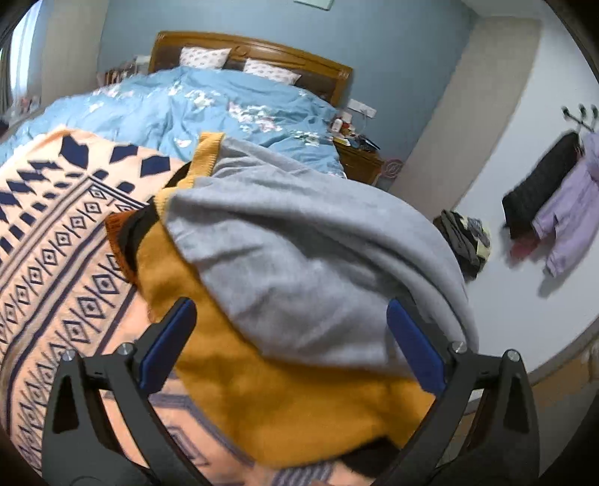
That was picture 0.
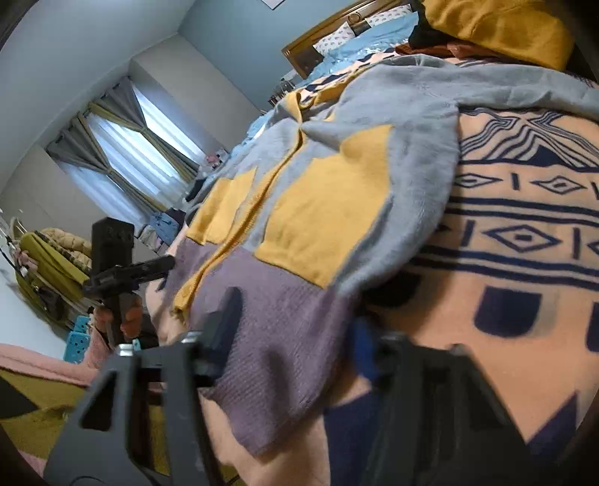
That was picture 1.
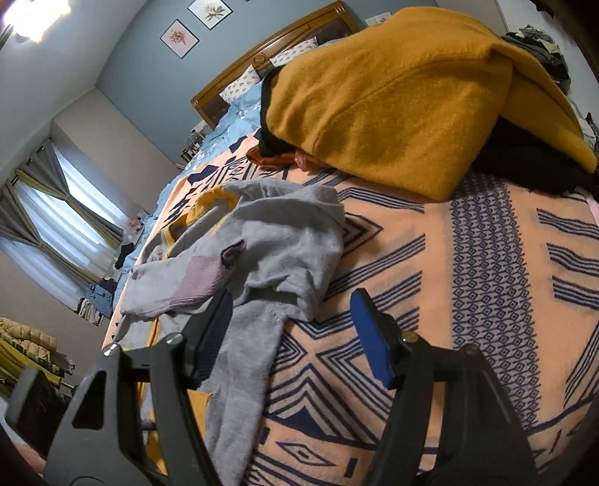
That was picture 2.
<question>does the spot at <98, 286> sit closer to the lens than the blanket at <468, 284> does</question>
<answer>No</answer>
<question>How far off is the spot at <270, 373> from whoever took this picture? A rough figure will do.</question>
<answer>151 millimetres</answer>
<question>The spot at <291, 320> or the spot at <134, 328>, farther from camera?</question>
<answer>The spot at <134, 328></answer>
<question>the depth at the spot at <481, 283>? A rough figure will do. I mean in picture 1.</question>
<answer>74 millimetres</answer>
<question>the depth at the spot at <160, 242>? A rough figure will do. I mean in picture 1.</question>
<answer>2008 millimetres</answer>
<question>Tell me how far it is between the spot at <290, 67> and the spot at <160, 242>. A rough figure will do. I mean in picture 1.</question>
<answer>2313 millimetres</answer>
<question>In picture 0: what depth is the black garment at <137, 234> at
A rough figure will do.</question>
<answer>159 millimetres</answer>
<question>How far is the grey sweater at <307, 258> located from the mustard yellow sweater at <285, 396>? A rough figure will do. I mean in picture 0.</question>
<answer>98 millimetres</answer>
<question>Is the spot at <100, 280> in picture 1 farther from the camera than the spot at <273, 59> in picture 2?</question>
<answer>No</answer>
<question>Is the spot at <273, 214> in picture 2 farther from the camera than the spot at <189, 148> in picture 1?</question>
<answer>No</answer>
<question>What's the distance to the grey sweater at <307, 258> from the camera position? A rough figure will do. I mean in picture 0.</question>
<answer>127 millimetres</answer>
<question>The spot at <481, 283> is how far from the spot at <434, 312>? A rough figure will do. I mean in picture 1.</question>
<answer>26 millimetres</answer>
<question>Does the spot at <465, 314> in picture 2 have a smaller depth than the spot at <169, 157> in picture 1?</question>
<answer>Yes</answer>
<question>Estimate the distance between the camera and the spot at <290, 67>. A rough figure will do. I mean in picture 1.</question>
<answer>2072 millimetres</answer>
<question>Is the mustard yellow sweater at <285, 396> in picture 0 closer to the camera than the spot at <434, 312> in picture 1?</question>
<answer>No</answer>
